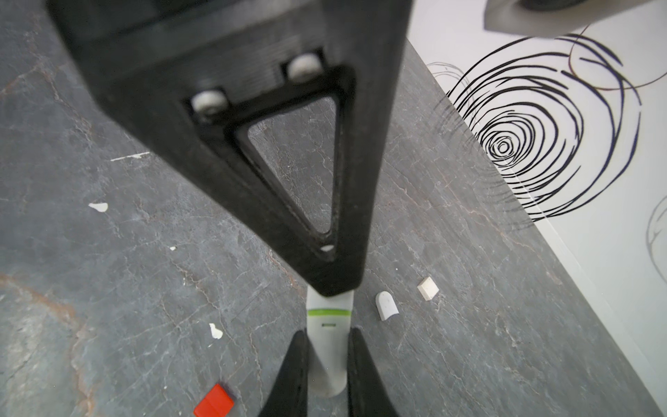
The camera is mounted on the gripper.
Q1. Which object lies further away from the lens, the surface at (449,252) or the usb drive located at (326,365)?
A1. surface at (449,252)

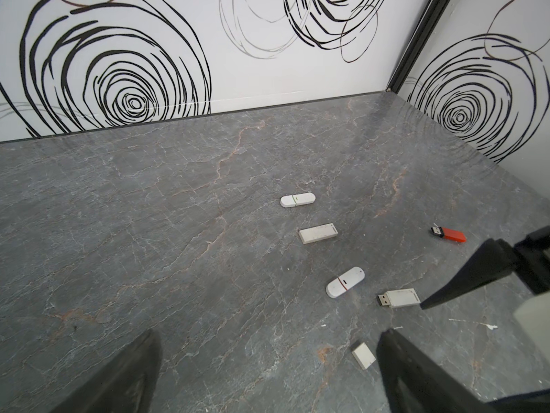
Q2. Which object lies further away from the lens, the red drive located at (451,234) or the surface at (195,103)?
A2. surface at (195,103)

